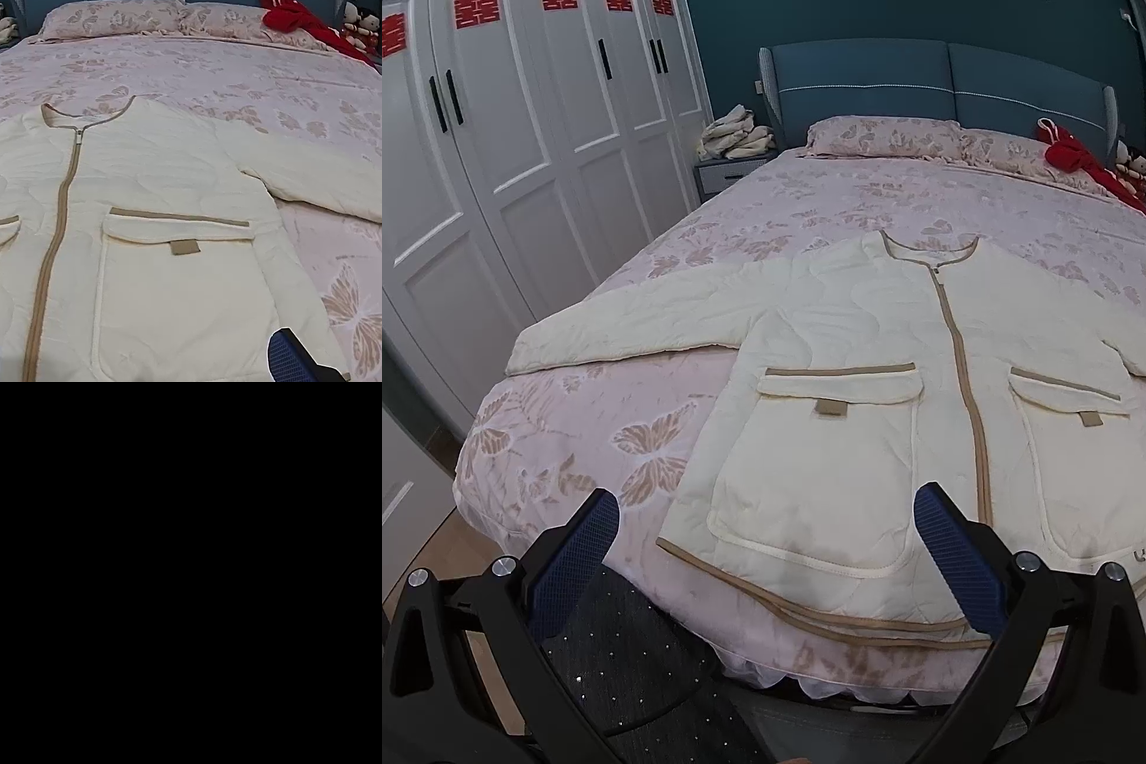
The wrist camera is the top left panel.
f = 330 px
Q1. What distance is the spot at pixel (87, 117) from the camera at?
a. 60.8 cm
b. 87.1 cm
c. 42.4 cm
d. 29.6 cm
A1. a. 60.8 cm

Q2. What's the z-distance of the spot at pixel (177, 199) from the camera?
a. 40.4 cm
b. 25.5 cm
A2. a. 40.4 cm

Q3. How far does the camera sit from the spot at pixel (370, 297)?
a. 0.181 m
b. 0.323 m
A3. b. 0.323 m

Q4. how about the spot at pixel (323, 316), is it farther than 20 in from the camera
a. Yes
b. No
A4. b. No

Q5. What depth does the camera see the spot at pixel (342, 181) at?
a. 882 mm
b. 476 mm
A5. b. 476 mm

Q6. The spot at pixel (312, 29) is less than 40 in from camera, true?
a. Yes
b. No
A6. b. No

